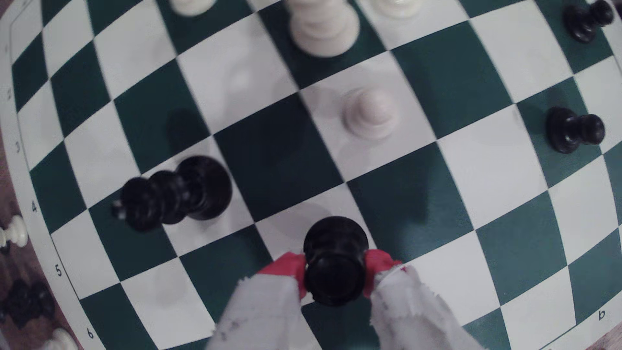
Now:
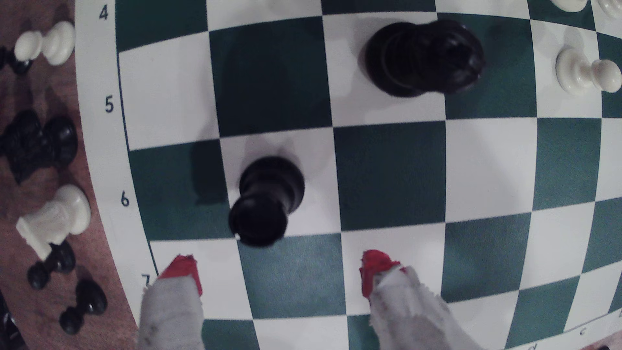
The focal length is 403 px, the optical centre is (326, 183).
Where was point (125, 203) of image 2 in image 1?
[91, 338]
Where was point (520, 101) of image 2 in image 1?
[320, 177]
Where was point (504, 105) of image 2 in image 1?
[304, 188]
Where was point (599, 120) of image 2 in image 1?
[434, 145]
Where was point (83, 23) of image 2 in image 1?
[26, 219]
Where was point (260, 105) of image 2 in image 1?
[131, 256]
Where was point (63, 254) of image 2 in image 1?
out of view
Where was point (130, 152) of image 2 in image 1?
[80, 303]
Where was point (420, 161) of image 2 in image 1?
[249, 265]
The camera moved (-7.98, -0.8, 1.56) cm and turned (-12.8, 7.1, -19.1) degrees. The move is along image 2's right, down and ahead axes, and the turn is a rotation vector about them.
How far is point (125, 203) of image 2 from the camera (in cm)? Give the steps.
In image 1: (91, 338)
Lens distortion: too large to triangulate
Estimated depth ≈ 13.2 cm
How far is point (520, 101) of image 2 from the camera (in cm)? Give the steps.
In image 1: (320, 177)
Lens distortion: too large to triangulate
Estimated depth ≈ 12.0 cm
